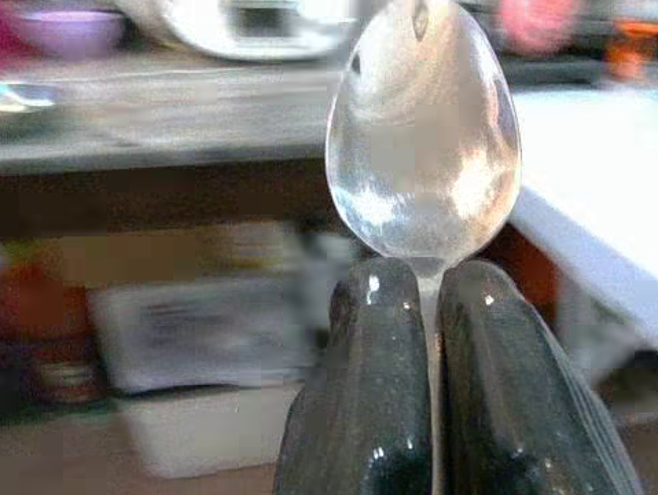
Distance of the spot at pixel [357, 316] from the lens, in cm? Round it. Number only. 8
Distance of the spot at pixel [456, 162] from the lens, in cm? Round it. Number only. 12
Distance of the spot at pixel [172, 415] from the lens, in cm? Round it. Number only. 98
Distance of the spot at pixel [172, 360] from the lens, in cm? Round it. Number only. 97
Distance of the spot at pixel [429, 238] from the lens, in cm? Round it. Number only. 12
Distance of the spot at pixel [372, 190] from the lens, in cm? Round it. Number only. 12
